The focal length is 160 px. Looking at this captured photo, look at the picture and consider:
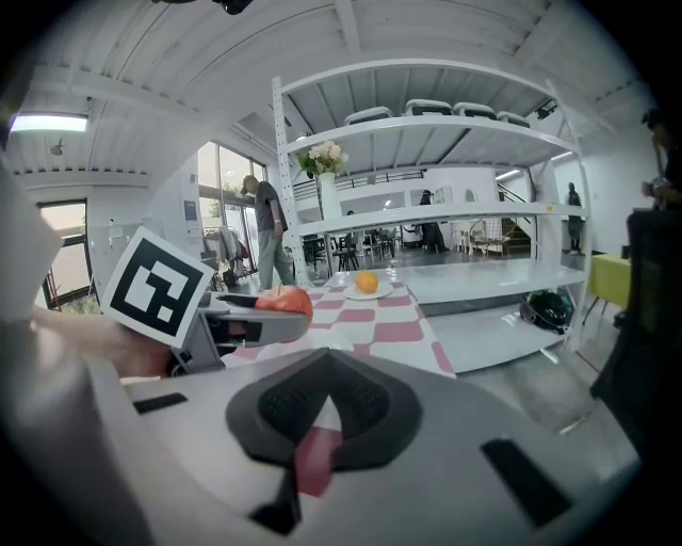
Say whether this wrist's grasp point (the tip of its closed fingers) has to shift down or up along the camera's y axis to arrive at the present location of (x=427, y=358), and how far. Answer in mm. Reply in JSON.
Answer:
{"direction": "down", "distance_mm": 65}

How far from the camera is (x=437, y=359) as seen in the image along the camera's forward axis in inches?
7.05

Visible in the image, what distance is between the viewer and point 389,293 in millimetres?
449

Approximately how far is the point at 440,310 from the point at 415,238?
4861mm

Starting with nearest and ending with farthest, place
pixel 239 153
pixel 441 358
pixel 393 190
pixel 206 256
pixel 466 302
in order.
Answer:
pixel 441 358 < pixel 466 302 < pixel 206 256 < pixel 239 153 < pixel 393 190

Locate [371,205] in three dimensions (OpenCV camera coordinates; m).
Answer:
(1.250, -2.441, 5.603)

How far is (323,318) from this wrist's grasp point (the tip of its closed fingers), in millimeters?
270

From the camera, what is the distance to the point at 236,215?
403.8 cm

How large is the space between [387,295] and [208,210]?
4499mm

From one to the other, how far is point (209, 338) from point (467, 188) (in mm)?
5237

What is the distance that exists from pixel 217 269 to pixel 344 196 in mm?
4765

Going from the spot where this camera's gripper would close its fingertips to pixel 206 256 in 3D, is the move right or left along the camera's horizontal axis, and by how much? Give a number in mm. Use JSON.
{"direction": "left", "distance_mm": 2825}

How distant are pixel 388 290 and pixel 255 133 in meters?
5.41

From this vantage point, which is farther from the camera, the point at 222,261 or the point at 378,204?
the point at 378,204

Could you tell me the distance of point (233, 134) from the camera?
3062 millimetres

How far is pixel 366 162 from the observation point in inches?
38.19

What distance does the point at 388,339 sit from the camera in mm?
249

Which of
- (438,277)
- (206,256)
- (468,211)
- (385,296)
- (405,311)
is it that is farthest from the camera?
(206,256)

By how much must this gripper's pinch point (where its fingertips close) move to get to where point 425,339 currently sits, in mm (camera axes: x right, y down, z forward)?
(147, 55, 120)

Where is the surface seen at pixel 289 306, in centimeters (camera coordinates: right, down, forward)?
(-5.6, 4.1, 18.3)

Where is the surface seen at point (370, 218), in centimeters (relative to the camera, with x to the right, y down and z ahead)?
(13.8, -22.5, 64.9)

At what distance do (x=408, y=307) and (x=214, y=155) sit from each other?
545.1cm

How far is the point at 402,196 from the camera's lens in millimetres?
5382

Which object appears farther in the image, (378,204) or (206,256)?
(378,204)

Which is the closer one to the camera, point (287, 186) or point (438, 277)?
point (287, 186)

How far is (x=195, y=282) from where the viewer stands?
9.6cm

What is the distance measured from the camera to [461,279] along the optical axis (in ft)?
2.68
